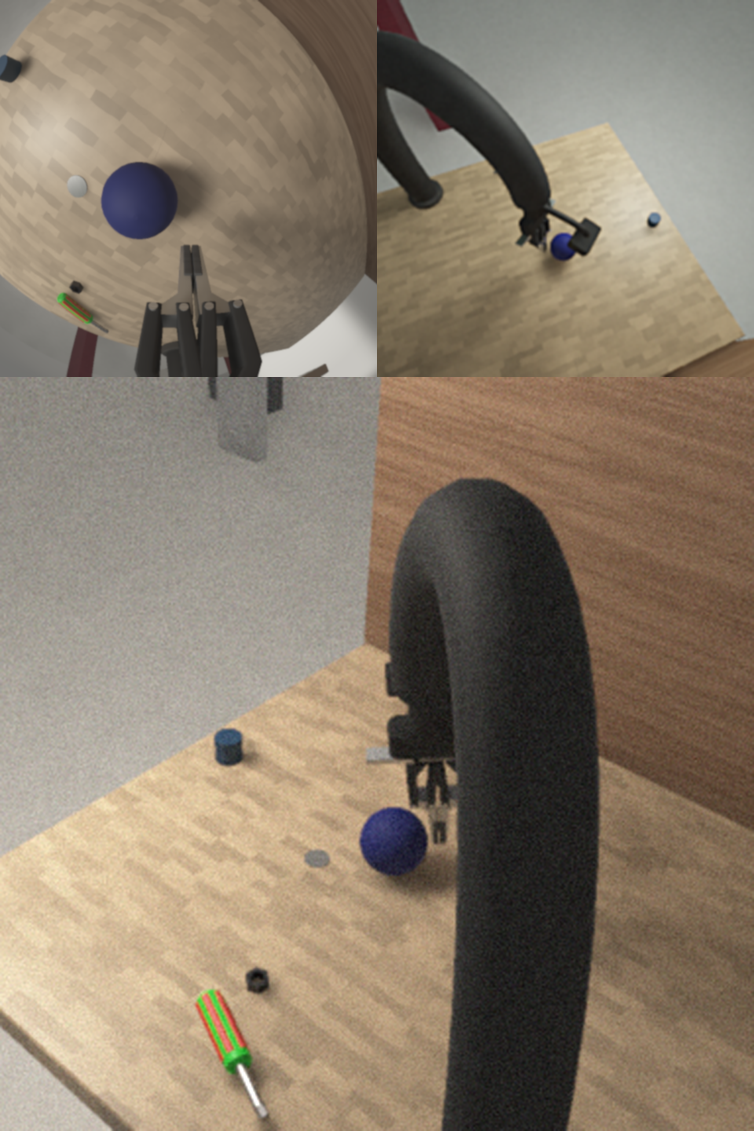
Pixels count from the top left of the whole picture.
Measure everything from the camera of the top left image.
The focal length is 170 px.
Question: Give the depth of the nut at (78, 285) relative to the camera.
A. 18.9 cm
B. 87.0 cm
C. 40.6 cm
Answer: A

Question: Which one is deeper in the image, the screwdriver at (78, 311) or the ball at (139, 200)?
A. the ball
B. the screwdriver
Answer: B

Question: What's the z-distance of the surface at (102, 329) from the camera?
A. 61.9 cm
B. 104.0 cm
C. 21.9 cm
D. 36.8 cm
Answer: C

